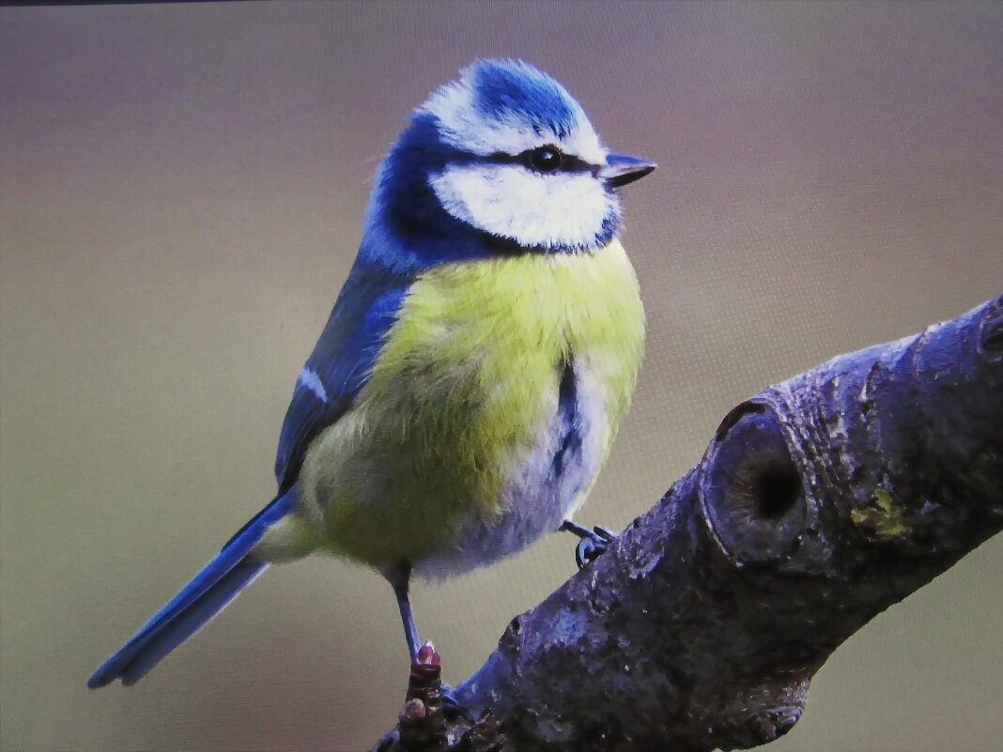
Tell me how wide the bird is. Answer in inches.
1.7 inches

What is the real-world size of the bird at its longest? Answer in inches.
4.1 inches

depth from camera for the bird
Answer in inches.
7.4 inches

